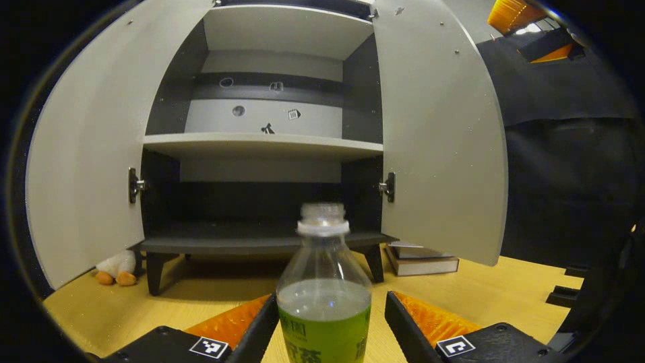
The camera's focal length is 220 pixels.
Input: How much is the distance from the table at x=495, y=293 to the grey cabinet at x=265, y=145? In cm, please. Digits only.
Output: 58.4
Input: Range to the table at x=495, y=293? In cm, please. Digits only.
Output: 29.0
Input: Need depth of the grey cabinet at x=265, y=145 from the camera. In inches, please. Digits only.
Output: 14.1
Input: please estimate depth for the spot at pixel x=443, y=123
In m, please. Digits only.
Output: 0.269
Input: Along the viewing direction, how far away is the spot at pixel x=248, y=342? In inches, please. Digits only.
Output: 2.9
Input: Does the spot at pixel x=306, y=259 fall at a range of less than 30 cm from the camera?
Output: Yep
